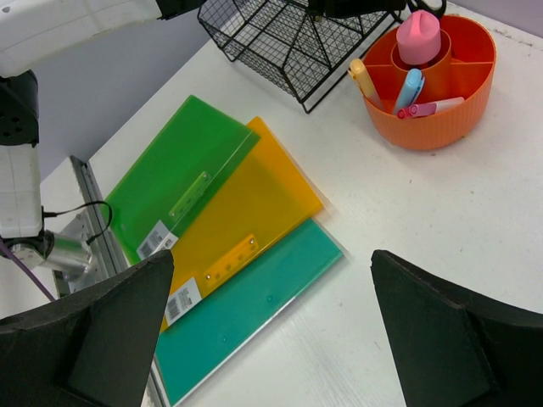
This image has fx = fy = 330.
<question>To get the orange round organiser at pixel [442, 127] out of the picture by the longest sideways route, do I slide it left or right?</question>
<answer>Left</answer>
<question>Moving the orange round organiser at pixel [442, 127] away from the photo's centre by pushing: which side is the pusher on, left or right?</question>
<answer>Left</answer>
